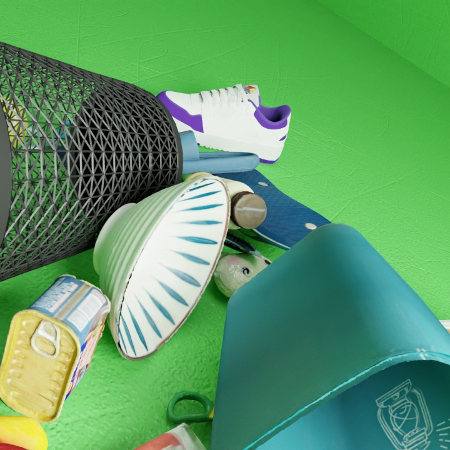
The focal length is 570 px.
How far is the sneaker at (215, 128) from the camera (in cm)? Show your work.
Edge pixels: (156, 96), (288, 130)
Real size across the line of sight ≈ 22.8 cm
Size in pixels = √((288 - 156)² + (130 - 96)²) = 136 px
Distance from the camera = focal length · real size / size in pixels = 570 · 22.8 / 136 = 95.6 cm
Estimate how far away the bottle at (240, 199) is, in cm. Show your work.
Edge pixels: (200, 171), (256, 227)
Real size across the line of sight ≈ 9.6 cm
Size in pixels = √((256 - 200)² + (227 - 171)²) = 79 px
Distance from the camera = focal length · real size / size in pixels = 570 · 9.6 / 79 = 69.3 cm
